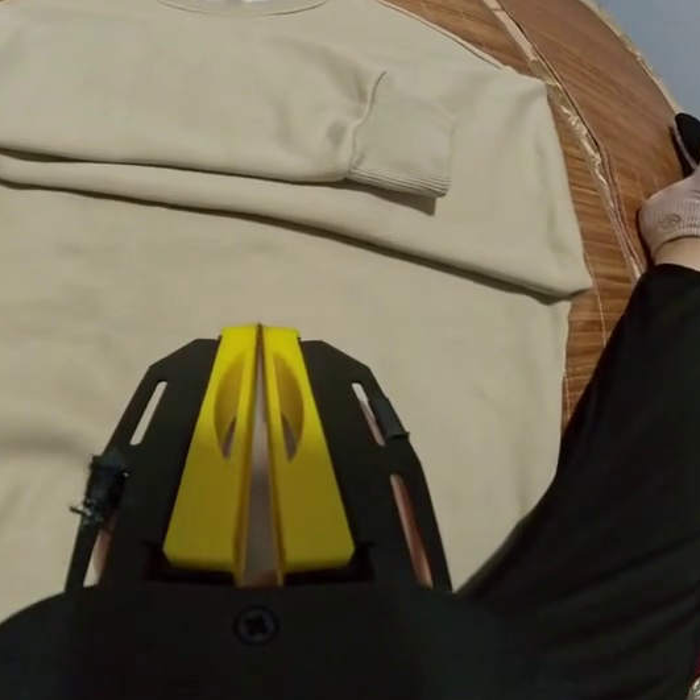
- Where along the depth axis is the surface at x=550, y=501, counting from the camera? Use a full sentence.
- Seen from the camera, the surface at x=550, y=501 lies at a depth of 9.5 inches.
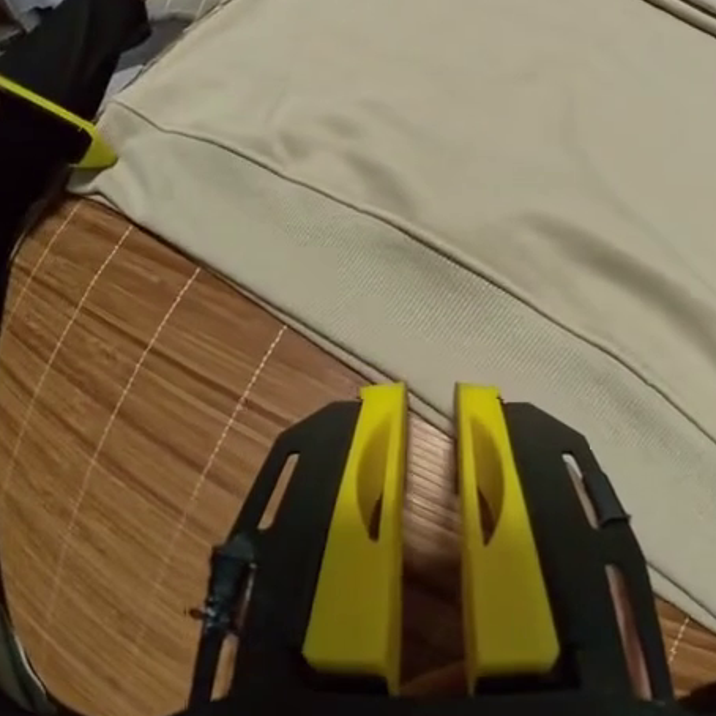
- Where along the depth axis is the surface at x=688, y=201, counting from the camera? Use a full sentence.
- Seen from the camera, the surface at x=688, y=201 lies at a depth of 7.7 inches.
